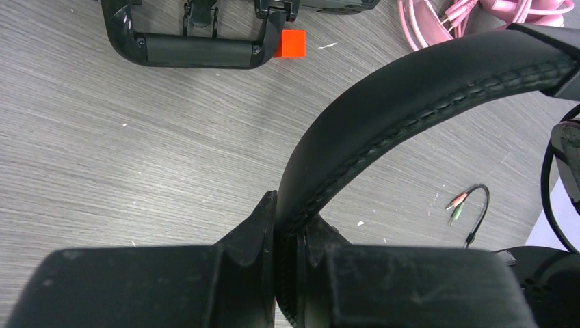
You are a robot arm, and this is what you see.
For the small orange cube, the width is 2.6 cm.
Measured from the camera, the pink headphones is 32.8 cm away.
The straight-line distance between the pink headphones @ (534,16) and the small orange cube @ (291,49) is 28.2 cm.
